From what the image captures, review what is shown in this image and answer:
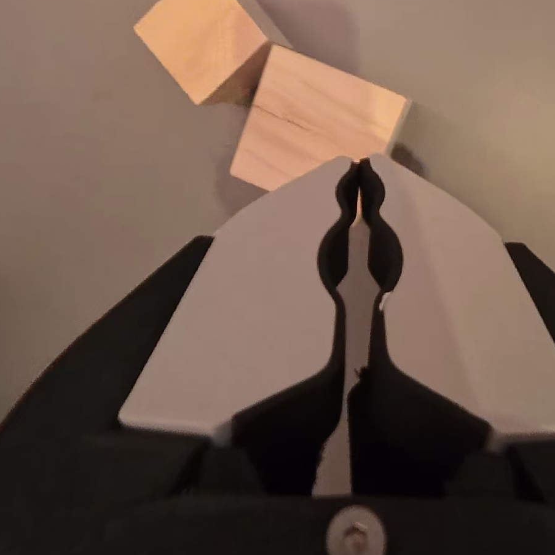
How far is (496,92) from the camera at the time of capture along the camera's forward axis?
19.0cm

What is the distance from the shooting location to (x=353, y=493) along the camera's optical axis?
10.88 inches

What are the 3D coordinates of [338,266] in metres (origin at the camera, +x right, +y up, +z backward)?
(0.013, 0.003, -0.103)

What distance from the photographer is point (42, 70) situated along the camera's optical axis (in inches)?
9.91

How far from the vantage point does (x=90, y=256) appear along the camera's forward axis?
11.00 inches

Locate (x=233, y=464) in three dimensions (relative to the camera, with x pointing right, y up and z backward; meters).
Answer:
(-0.004, -0.021, -0.064)

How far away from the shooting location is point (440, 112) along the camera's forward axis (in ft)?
0.656

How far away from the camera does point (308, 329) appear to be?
3.12 inches

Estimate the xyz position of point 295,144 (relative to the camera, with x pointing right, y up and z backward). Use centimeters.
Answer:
(0.7, 4.8, -17.5)

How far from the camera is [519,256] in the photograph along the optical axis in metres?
0.086

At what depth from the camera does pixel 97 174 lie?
0.860ft

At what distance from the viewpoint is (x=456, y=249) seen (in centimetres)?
9.0
